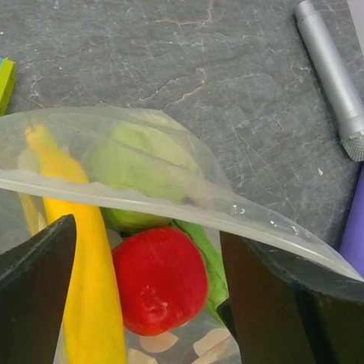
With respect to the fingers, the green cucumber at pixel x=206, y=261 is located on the right.
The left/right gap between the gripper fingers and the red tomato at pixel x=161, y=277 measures 7 mm right.
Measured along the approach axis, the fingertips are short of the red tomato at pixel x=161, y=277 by 11 mm.
